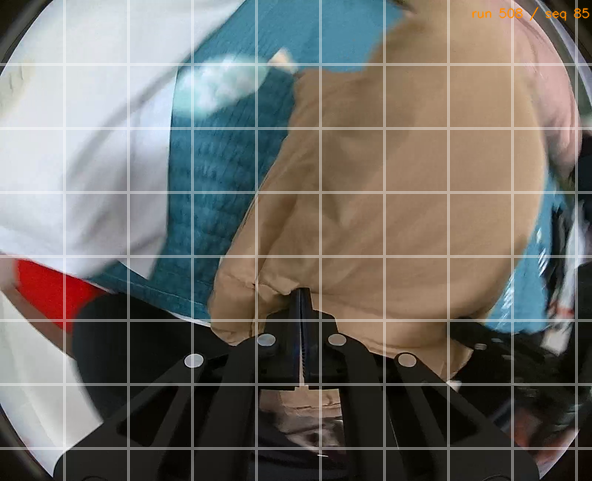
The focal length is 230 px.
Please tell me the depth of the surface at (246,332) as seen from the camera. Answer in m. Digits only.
0.128
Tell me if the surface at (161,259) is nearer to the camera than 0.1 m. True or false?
false
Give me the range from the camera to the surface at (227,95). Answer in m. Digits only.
0.166
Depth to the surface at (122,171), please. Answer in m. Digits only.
0.136
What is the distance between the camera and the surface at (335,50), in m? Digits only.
0.198
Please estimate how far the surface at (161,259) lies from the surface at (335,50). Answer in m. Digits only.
0.282
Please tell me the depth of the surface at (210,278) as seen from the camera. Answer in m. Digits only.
0.161
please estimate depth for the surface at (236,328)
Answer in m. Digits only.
0.128
